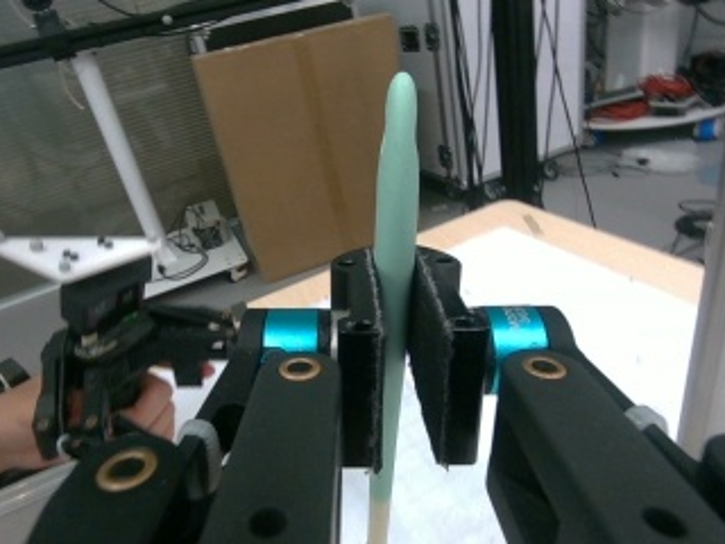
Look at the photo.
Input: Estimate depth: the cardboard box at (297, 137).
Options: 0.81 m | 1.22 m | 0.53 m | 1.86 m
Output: 1.86 m
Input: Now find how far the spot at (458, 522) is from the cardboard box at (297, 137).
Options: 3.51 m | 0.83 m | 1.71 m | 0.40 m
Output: 1.71 m
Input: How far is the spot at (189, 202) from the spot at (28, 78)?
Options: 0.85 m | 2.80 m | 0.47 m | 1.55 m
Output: 0.85 m
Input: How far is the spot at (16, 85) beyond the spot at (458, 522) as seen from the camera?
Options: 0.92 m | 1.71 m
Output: 1.71 m
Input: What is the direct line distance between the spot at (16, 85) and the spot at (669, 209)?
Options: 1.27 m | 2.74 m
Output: 2.74 m
